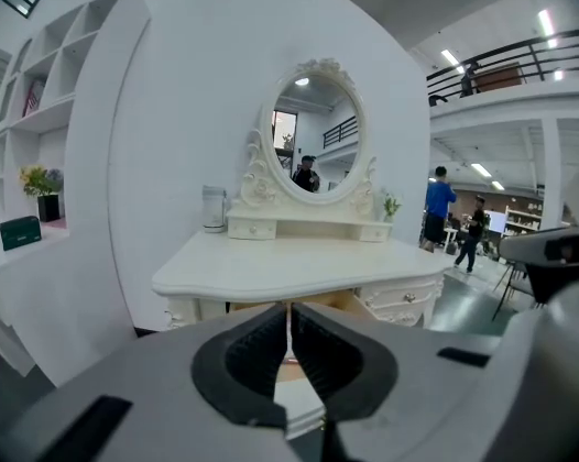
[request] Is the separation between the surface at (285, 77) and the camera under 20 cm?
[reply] Nope.
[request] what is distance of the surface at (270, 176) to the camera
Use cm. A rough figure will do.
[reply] Approximately 65 cm.
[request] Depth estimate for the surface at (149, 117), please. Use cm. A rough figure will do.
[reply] Approximately 49 cm.
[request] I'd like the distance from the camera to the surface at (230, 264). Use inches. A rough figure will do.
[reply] Approximately 15 in.
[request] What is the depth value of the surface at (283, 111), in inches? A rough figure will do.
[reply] Approximately 25 in.
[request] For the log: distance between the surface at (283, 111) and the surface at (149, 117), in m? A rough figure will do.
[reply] Approximately 0.61 m.
